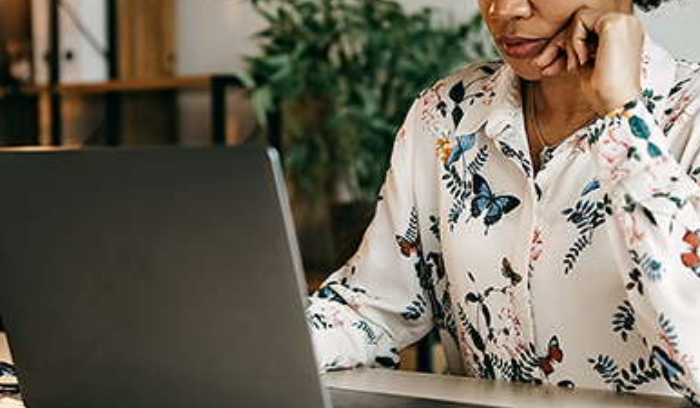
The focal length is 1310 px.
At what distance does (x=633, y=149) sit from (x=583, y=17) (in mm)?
259

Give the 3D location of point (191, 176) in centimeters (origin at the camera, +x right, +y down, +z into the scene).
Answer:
(-12, -2, 99)

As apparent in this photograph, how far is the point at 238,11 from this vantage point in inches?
124

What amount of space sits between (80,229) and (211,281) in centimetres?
14

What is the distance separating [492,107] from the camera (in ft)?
5.58

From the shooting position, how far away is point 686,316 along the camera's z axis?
4.22 ft

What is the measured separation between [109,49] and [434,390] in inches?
78.1

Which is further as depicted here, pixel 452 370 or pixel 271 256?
pixel 452 370

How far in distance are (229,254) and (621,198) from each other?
1.67ft

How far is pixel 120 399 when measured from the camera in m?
1.12

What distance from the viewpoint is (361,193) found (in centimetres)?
264

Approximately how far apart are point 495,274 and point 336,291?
201mm

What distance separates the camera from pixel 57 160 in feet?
3.51

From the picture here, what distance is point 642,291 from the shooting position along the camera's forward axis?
1.33 meters

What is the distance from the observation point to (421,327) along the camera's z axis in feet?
5.71

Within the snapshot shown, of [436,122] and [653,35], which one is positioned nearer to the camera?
[436,122]

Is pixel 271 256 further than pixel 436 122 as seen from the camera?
No

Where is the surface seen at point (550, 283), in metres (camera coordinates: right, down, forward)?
(0.24, 0.09, 1.59)

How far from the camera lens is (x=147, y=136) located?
3263mm

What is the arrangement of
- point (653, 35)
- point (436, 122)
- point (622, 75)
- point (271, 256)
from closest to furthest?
point (271, 256), point (622, 75), point (436, 122), point (653, 35)

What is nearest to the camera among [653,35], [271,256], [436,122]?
[271,256]

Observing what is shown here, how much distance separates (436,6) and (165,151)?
1894mm

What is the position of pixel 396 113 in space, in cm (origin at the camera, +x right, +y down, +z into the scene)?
(9, -18, 263)
